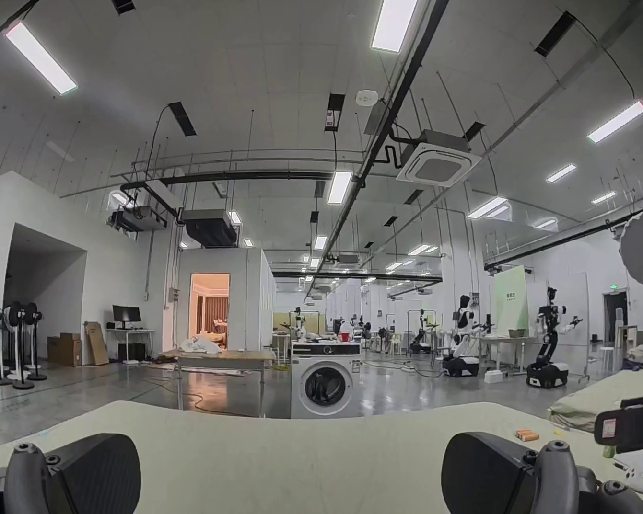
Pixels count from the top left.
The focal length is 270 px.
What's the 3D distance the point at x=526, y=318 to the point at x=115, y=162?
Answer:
My estimate is 10.499m.
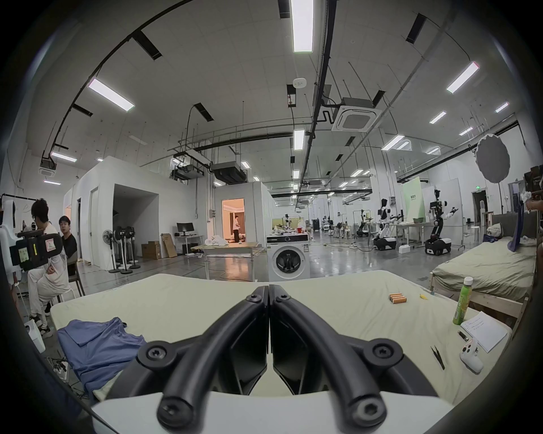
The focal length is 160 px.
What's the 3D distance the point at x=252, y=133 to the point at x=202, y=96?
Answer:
My estimate is 2.967m.
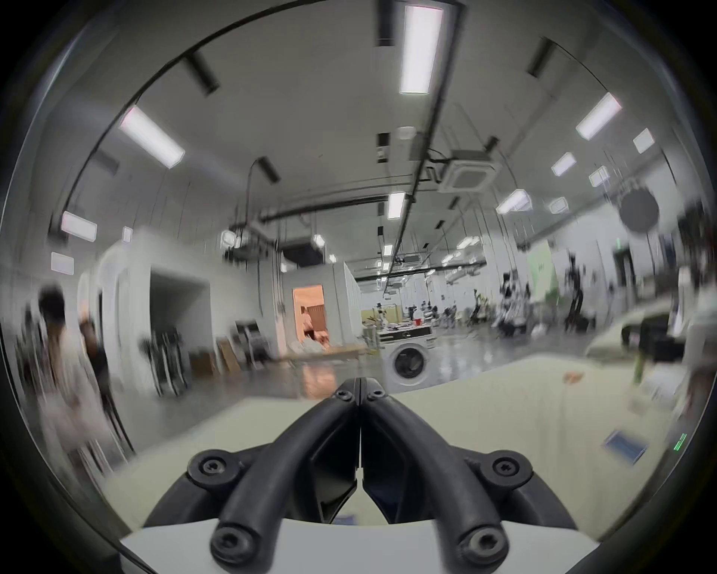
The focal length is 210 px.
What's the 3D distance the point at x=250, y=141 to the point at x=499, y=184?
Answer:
My estimate is 8.771m.
